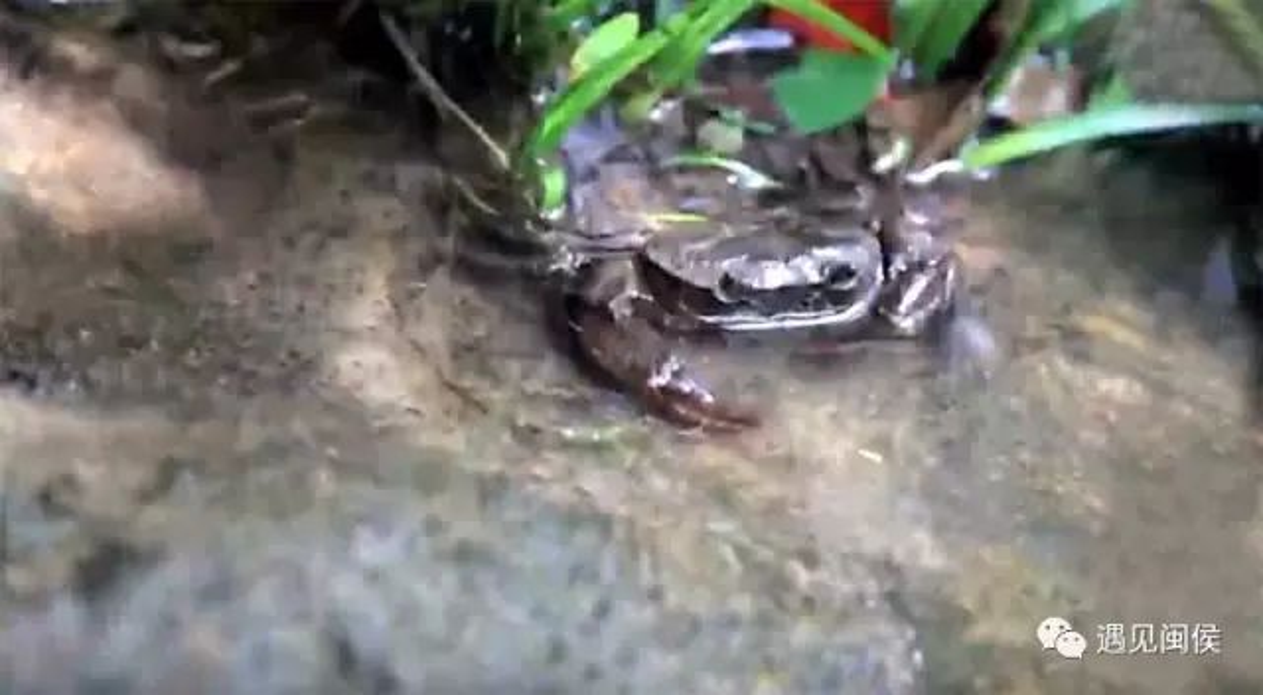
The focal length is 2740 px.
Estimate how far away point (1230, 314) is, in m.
0.378
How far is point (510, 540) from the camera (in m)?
0.322
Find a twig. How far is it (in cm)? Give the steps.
Position in the image: (439, 91)
Endpoints: (377, 14), (508, 170)
Span in the image = sqrt((508 - 377)^2 + (170 - 14)^2) = 204 px
Physical span ≈ 2.9 cm
Distance = focal length * physical span / span in the image = 2740 * 2.9 / 204 = 39.0 cm
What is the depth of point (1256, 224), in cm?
39.3
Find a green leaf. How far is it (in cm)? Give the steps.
Position in the image: (591, 91)
Endpoints: (527, 149), (662, 30)
Span in the image = sqrt((662 - 527)^2 + (149 - 30)^2) = 180 px
Physical span ≈ 2.4 cm
Distance = focal length * physical span / span in the image = 2740 * 2.4 / 180 = 36.5 cm
